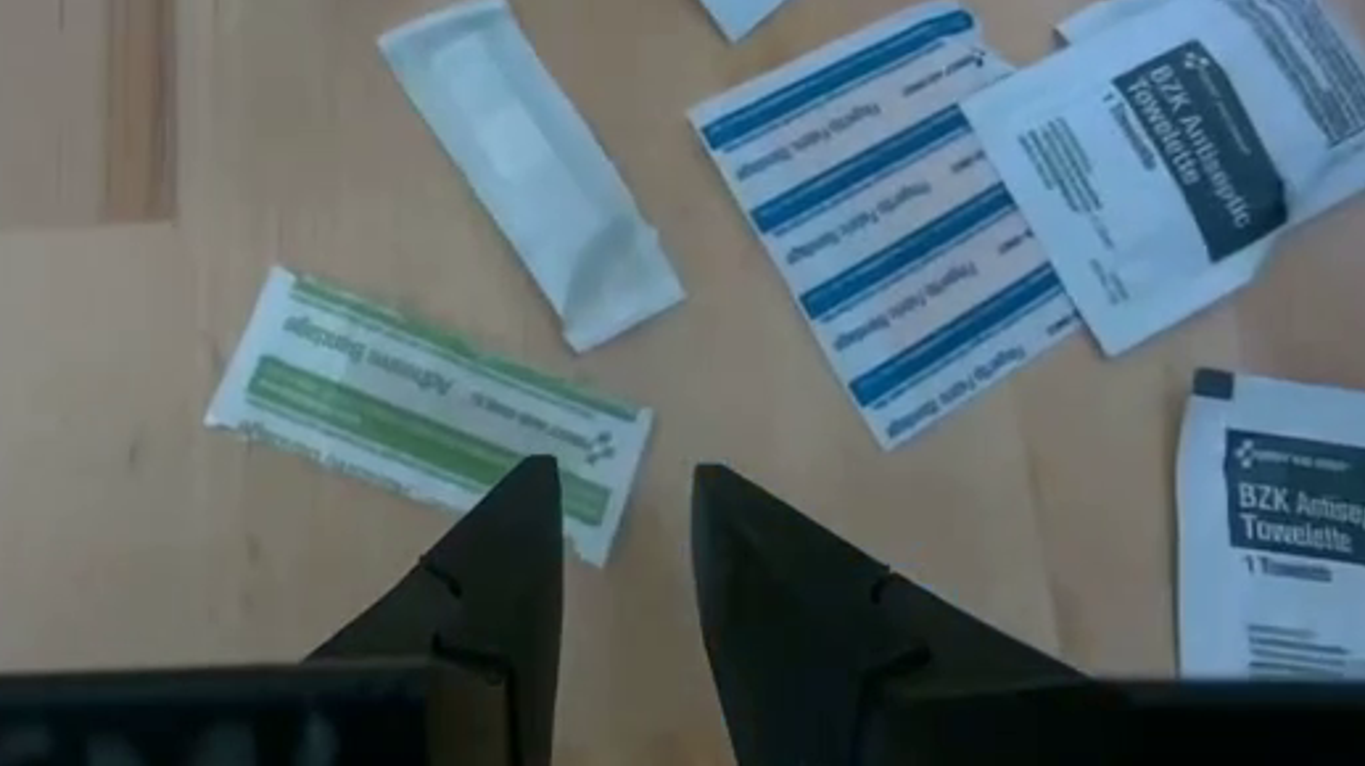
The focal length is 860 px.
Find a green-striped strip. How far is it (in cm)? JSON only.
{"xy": [423, 405], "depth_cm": 12.5}
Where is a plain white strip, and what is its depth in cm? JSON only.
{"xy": [529, 170], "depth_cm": 13.5}
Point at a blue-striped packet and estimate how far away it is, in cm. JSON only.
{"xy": [896, 212], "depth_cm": 14.2}
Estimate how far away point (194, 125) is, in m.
0.128
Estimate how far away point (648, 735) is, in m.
0.121
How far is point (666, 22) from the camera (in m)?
0.143
